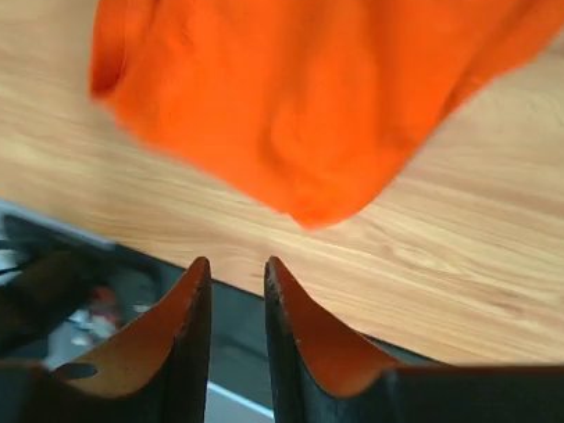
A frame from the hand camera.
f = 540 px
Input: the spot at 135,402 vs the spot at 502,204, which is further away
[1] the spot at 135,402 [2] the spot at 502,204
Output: [2]
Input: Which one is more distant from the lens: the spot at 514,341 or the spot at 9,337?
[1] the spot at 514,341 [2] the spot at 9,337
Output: [2]
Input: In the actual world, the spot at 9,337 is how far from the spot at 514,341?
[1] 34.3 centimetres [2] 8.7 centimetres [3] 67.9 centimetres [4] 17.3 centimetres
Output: [1]
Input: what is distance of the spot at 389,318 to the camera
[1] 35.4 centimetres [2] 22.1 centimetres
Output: [1]
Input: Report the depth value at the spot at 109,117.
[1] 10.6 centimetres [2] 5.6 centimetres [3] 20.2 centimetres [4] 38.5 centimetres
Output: [4]
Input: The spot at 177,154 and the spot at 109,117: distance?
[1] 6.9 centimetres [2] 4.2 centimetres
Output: [1]
